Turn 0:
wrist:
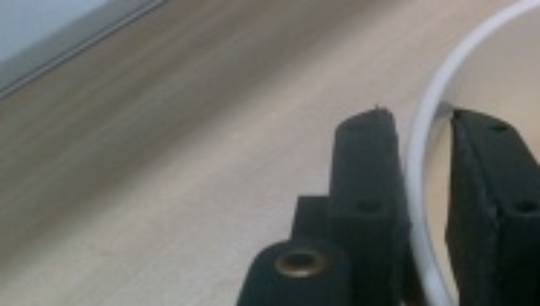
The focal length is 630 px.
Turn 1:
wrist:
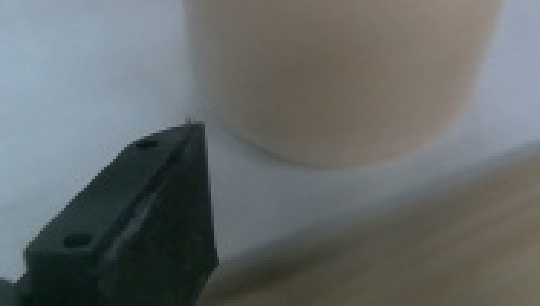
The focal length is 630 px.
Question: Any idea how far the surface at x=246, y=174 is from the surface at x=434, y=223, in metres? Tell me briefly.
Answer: Around 0.056m.

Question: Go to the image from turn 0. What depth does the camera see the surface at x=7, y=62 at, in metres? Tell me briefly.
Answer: I'd estimate 0.195m.

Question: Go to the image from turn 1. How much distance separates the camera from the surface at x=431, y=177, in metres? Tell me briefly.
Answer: Its depth is about 0.173m.

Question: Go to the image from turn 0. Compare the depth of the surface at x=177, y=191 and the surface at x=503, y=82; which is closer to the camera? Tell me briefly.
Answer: the surface at x=503, y=82

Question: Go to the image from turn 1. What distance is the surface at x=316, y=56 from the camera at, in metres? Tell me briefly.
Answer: Its depth is about 0.139m.

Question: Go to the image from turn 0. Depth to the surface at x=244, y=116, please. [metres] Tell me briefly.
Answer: The depth is 0.197m.

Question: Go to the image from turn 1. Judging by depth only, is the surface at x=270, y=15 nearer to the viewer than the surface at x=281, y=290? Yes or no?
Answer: Yes.

